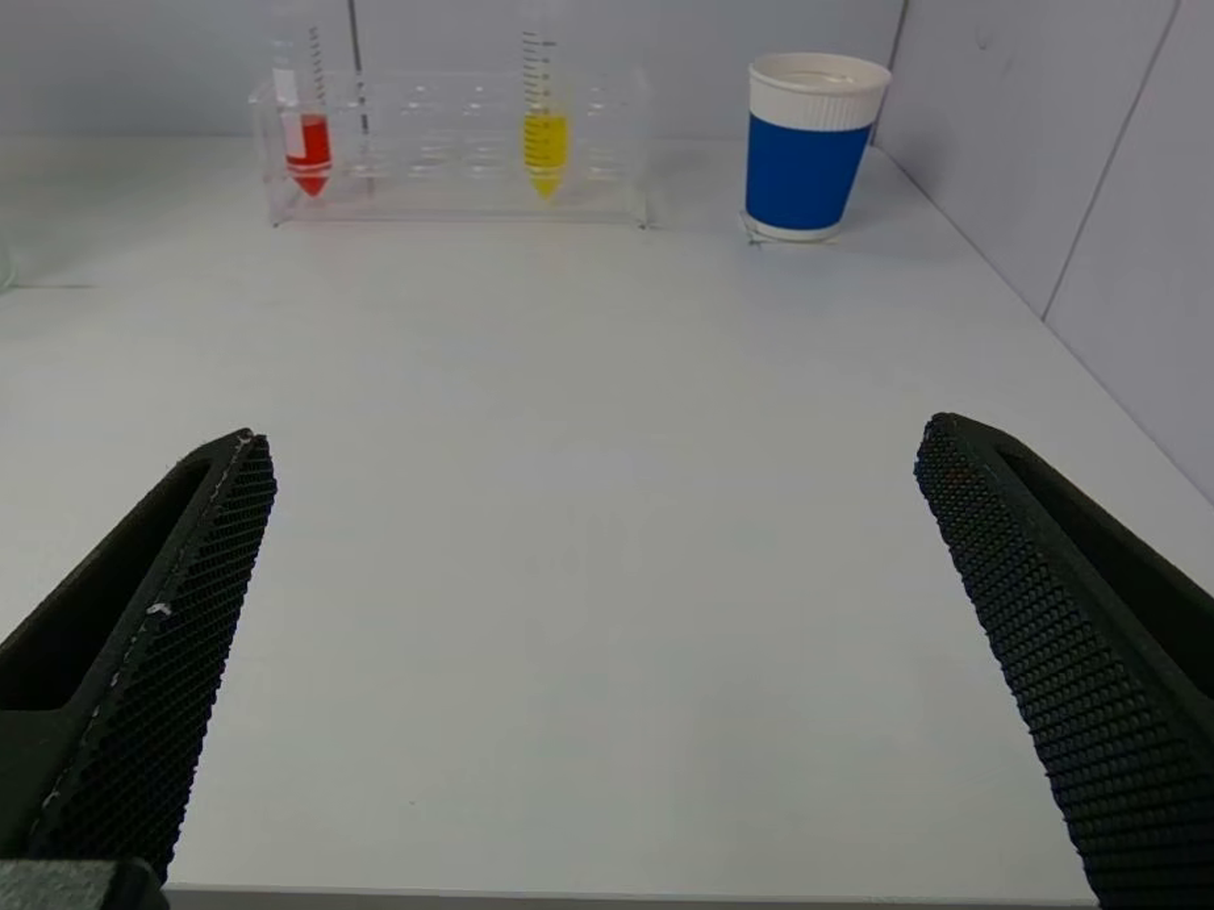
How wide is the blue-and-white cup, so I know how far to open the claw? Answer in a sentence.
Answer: The estimated width of the blue-and-white cup is 6.3 centimetres.
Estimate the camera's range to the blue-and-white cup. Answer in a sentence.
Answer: The depth of the blue-and-white cup is 45.6 centimetres.
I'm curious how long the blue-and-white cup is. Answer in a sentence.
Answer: The length of the blue-and-white cup is about 10.9 centimetres.
